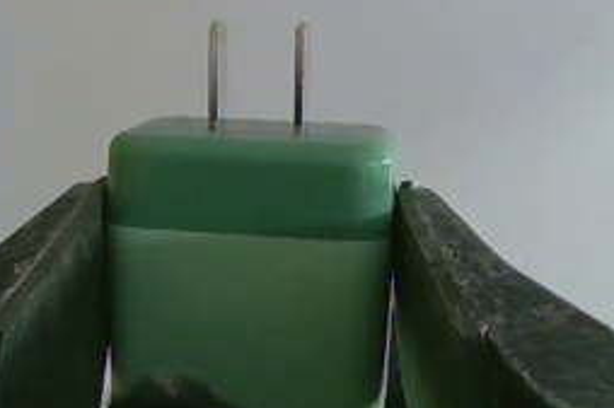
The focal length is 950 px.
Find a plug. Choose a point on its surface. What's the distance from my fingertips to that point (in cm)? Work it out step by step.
Where the fingertips would meet: pixel (254, 206), depth ~ 14.9 cm
Plug: pixel (250, 283), depth ~ 12.9 cm
Forward = object depth - fingertip depth = 12.9 - 14.9 = -2.0 cm
Right of the fingertips ~ 0.0 cm
Down from the fingertips ~ 0.8 cm
Distance = sqrt(forward**2 + right**2 + down**2) = sqrt((-2.0)**2 + 0.0**2 + 0.8**2) = 2.2 cm
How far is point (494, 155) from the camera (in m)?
0.657
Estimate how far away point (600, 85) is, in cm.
65.4
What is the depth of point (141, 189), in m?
0.128
